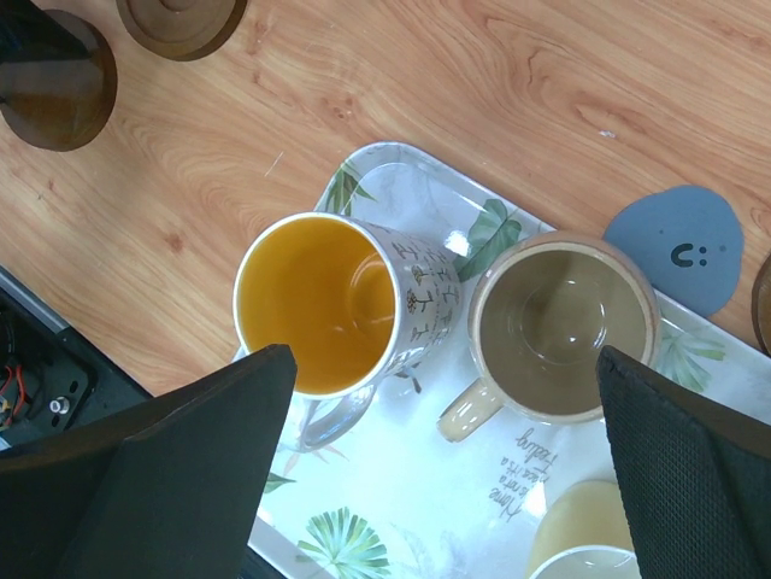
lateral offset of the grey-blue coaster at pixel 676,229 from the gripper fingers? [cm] right: 13.9 cm
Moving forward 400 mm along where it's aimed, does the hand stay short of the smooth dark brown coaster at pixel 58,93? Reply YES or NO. NO
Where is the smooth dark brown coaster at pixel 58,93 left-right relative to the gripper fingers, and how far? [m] left: 0.320 m
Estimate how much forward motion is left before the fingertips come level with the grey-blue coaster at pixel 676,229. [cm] around 15.2 cm
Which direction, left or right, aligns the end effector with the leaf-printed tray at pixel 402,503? left
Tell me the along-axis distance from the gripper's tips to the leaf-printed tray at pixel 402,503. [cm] around 3.7 cm
